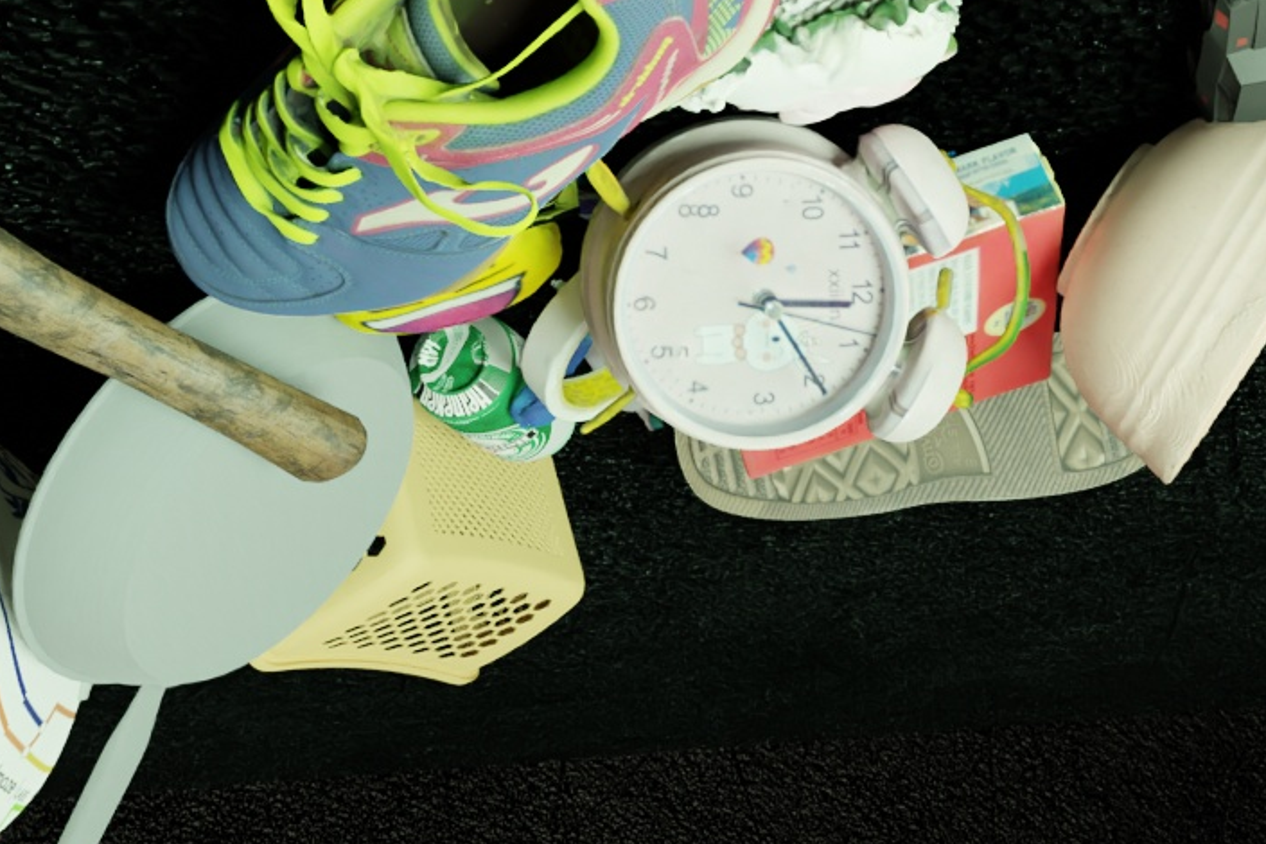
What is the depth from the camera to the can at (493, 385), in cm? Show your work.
Opposite edges: (446, 327), (525, 462)
Physical size parallel to the image plane ≈ 7.2 cm
Size in the image = √((525 − 446)² + (462 − 327)²) = 156 px
Focal length ≈ 1650 px
Distance from the camera = focal length × physical size ÷ size in the image = 1650 × 7.2 ÷ 156 = 76.2 cm
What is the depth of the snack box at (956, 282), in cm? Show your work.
Opposite edges: (1013, 137), (768, 474)
Physical size parallel to the image plane ≈ 17.1 cm
Size in the image = √((1013 − 768)² + (474 − 137)²) = 417 px
Distance from the camera = focal length × physical size ÷ size in the image = 1650 × 17.1 ÷ 417 = 67.7 cm
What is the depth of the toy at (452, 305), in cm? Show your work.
Opposite edges: (345, 324), (558, 226)
Physical size parallel to the image plane ≈ 9.1 cm
Size in the image = √((558 − 345)² + (324 − 226)²) = 234 px
Distance from the camera = focal length × physical size ÷ size in the image = 1650 × 9.1 ÷ 234 = 64.2 cm
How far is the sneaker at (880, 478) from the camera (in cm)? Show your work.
Opposite edges: (708, 505), (1093, 413)
Physical size parallel to the image plane ≈ 20.5 cm
Size in the image = √((1093 − 708)² + (505 − 413)²) = 396 px
Distance from the camera = focal length × physical size ÷ size in the image = 1650 × 20.5 ÷ 396 = 85.4 cm
